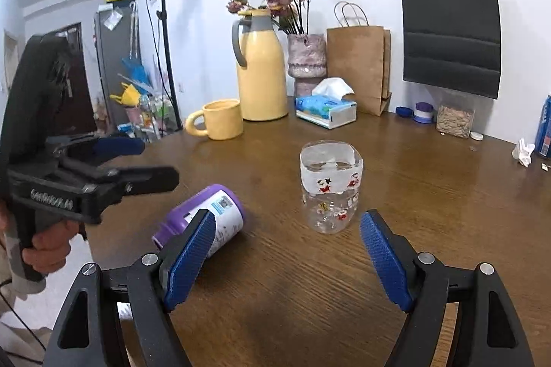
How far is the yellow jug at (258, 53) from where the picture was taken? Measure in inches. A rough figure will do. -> Roughly 22 in
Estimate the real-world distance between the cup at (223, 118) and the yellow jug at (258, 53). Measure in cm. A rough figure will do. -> Roughly 20 cm
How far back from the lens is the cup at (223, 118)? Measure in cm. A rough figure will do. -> Roughly 52 cm
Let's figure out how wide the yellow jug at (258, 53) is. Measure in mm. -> Roughly 130 mm
